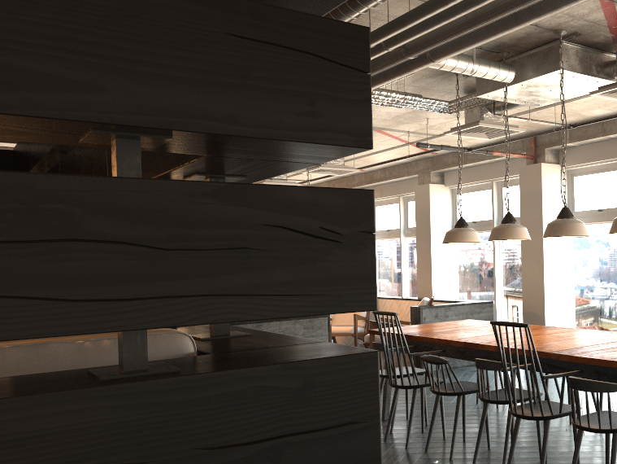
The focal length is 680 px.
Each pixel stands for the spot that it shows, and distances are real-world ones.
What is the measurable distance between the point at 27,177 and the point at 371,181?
11832 mm

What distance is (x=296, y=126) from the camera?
1.59 metres

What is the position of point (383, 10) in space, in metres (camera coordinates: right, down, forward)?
(0.50, -1.49, 4.73)

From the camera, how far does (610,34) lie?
481 centimetres

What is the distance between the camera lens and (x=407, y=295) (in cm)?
1275

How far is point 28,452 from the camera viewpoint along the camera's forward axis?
54.0 inches

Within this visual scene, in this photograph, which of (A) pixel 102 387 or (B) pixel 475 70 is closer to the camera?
(A) pixel 102 387

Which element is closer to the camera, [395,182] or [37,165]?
[37,165]

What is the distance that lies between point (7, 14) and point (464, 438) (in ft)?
14.6

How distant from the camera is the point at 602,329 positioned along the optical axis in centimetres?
823

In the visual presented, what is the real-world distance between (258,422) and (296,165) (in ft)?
2.43

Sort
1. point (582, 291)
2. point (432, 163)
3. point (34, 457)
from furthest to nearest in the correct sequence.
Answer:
point (432, 163)
point (582, 291)
point (34, 457)

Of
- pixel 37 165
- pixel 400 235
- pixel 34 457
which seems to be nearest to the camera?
pixel 34 457

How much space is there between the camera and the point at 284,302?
1562 mm

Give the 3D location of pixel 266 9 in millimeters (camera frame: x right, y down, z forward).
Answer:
(-80, -475, 1582)

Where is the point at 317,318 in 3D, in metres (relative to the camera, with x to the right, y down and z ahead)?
(0.11, 0.97, 7.92)

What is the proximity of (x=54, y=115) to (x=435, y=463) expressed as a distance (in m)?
3.86

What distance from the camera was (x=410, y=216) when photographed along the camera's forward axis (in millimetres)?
12717

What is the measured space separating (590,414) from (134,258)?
10.1ft

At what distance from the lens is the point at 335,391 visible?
5.24 ft

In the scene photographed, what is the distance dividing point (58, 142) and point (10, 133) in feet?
0.35

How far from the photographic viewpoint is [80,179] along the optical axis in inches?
56.2

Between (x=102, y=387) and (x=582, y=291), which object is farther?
(x=582, y=291)
